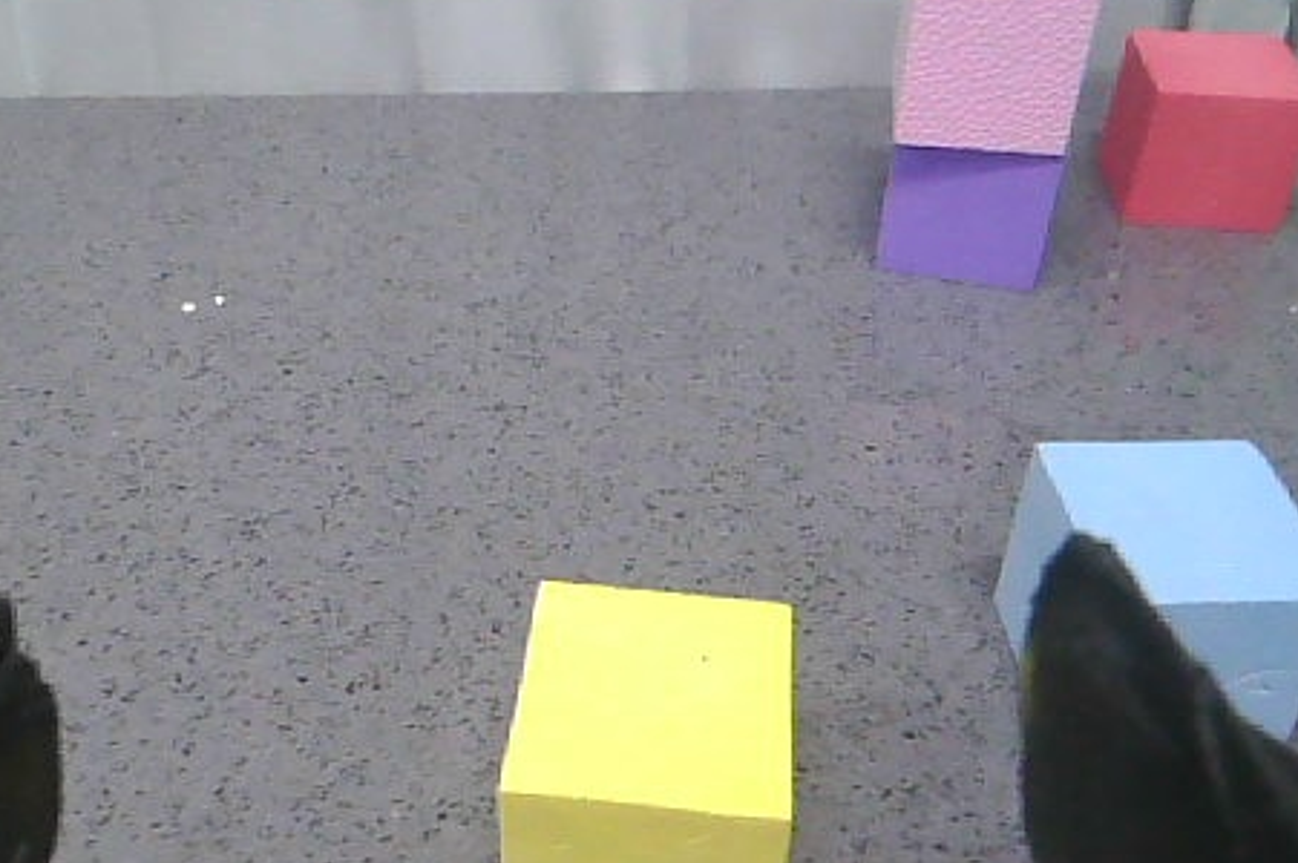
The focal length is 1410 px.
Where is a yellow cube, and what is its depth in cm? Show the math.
Position in the image: (651, 769)
Edge pixels: (501, 768), (793, 797)
Apparent span = √((793 - 501)² + (797 - 768)²) = 293 px
Real span ≈ 6.0 cm
Distance from the camera = focal length · real span / apparent span = 1410 · 6.0 / 293 = 28.9 cm
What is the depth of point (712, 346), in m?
0.516
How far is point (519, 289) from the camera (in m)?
0.545
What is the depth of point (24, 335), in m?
0.520
